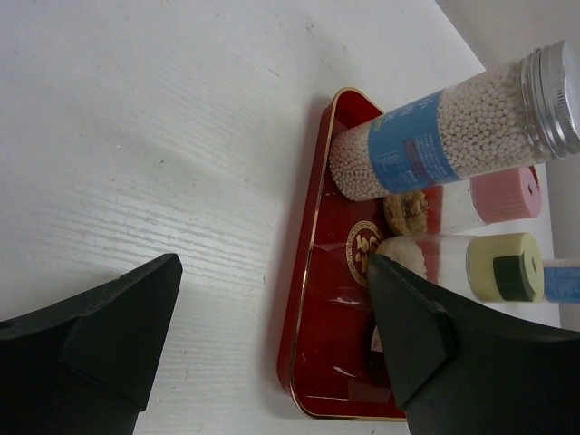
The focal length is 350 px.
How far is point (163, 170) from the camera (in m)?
0.191
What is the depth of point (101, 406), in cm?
8.6
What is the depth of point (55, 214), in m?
0.156
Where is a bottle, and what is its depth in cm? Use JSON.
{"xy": [512, 117], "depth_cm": 17.7}
